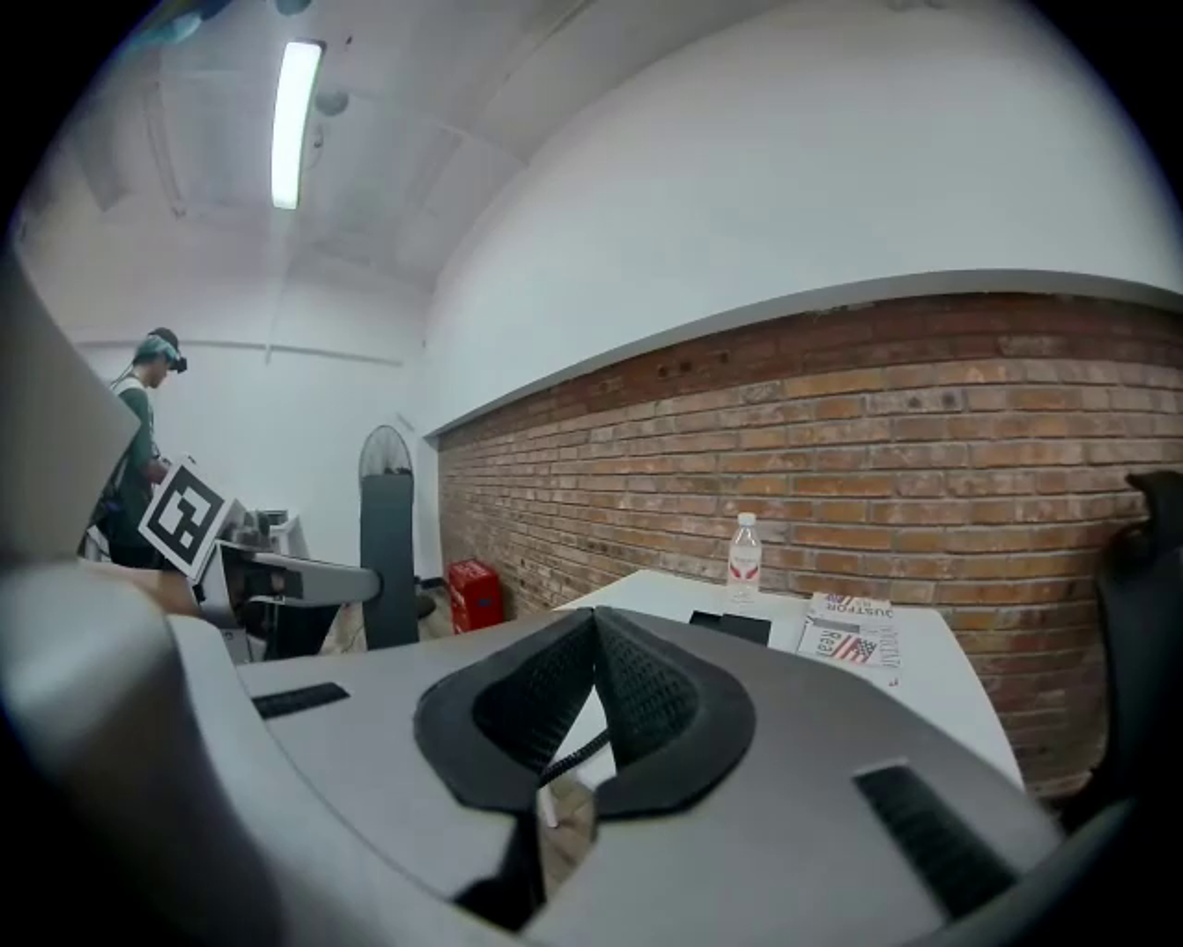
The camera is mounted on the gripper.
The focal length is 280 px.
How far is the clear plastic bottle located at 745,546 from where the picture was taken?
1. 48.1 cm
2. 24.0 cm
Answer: 1
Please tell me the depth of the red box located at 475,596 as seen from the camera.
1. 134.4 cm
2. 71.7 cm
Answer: 1
